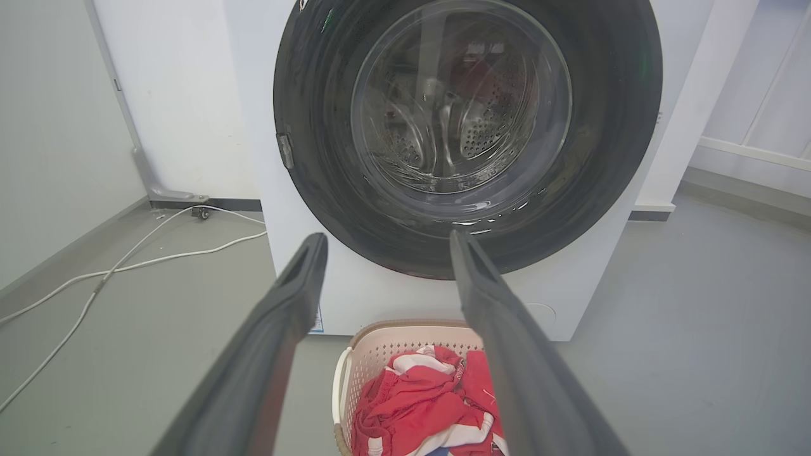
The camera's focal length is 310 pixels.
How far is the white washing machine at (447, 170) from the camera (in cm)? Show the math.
Actual size ≈ 59.8 cm
Opposite edges: (255, 170), (647, 170)
Apparent size = 647 - 255 = 392 px
Depth = focal length · actual size / apparent size = 310 · 59.8 / 392 = 47.3 cm
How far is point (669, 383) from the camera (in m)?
0.613
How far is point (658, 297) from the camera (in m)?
0.828
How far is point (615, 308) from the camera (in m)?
0.798
